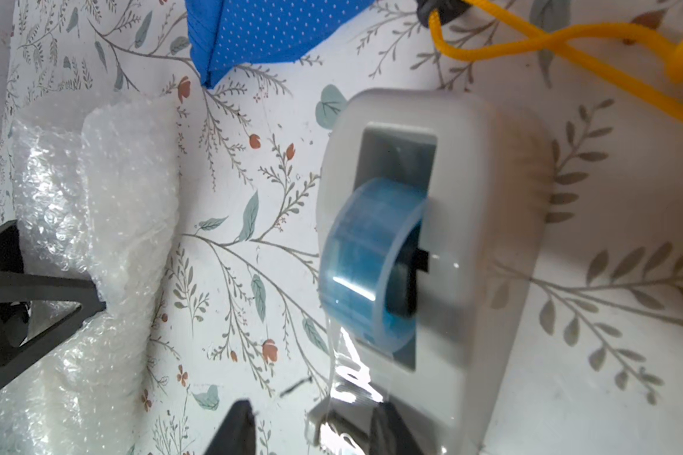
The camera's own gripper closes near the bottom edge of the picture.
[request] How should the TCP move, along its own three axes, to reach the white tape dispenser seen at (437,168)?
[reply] right: 30 millimeters, up: 51 millimeters, forward: 29 millimeters
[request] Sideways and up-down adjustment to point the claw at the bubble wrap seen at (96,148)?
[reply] left: 104 millimeters, up: 26 millimeters
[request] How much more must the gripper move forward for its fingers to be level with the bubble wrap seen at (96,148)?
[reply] approximately 114 millimeters
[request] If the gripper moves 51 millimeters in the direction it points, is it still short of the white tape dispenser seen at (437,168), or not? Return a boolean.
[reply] false
